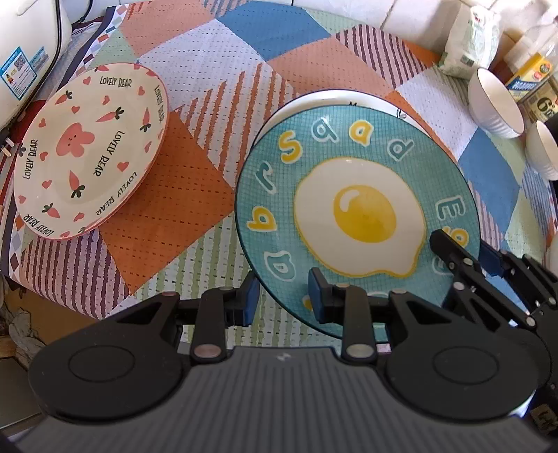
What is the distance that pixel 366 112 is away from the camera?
214 mm

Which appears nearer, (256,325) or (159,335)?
(159,335)

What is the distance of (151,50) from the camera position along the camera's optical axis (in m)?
0.262

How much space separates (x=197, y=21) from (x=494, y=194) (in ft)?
1.589

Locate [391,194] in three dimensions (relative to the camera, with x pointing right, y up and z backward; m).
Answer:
(0.093, 0.017, -0.206)

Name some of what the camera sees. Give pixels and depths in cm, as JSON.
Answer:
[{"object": "egg plate", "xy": [356, 216], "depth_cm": 19.8}, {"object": "pink plate", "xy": [87, 150], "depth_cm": 21.0}]

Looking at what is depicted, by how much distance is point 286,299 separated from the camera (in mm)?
143

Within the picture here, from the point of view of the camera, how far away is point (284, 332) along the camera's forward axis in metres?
0.199

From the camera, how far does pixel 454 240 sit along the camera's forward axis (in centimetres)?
16.3

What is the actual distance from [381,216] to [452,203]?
0.068 metres

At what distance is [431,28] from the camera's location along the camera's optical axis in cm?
29.6

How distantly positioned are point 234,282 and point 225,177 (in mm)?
92

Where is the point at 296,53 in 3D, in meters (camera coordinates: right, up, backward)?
(0.019, 0.204, -0.283)

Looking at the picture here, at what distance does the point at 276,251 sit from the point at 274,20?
1.078 ft

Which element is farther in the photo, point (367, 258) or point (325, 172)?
point (325, 172)

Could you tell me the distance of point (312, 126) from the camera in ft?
0.678

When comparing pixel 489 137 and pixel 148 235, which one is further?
pixel 489 137

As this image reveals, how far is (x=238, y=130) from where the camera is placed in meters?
0.242
